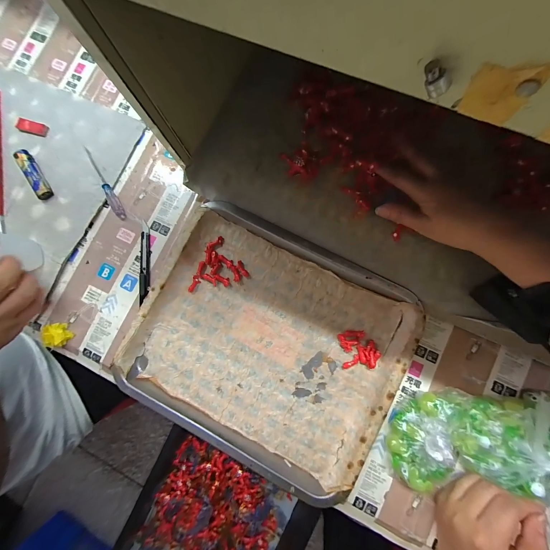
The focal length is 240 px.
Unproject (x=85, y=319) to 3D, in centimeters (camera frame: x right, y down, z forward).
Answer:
(-25.9, 6.0, 32.6)

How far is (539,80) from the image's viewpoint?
0.085 m

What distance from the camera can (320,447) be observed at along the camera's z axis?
0.286 metres

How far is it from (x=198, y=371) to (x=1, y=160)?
0.434 m

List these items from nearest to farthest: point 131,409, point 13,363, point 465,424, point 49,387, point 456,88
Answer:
point 456,88 < point 465,424 < point 13,363 < point 49,387 < point 131,409

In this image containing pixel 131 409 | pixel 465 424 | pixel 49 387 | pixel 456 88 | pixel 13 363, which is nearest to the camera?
pixel 456 88

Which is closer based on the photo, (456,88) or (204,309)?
(456,88)

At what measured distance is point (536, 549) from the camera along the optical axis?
0.207 meters

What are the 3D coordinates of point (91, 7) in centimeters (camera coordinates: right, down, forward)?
(-12.1, -17.7, 15.9)

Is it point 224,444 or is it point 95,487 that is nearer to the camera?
point 224,444

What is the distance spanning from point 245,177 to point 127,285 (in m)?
0.216

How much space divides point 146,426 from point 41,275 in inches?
37.49

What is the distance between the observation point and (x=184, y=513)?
48.1 cm

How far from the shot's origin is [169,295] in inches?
12.18

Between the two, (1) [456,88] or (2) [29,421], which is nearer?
(1) [456,88]

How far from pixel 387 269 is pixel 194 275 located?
0.246 metres

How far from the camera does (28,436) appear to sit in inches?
16.92

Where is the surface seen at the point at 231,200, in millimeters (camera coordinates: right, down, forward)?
(-57, -97, 312)

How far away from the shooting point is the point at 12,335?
0.922 feet

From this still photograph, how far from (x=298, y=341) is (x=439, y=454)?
0.580 ft

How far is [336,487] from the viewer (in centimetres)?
26.3

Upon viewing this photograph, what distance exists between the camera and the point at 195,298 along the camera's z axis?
1.042 ft

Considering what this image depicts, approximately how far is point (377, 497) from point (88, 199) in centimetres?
53.0
